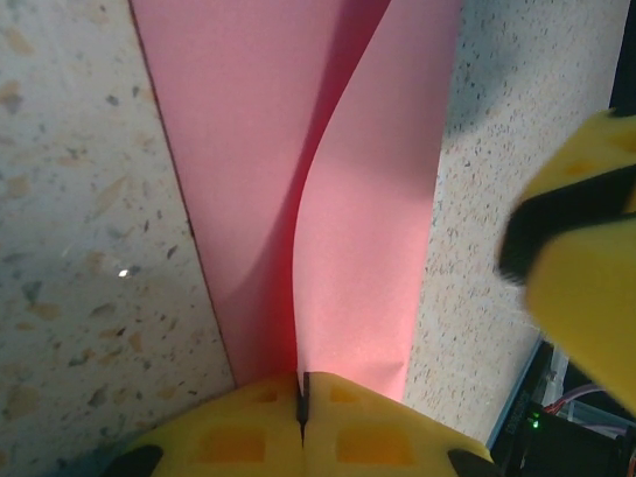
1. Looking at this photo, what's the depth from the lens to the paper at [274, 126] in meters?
0.075
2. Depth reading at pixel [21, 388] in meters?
0.051
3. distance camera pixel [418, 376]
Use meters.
0.165
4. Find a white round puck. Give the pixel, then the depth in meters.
Not visible.
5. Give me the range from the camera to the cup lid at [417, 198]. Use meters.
No cup lid visible.
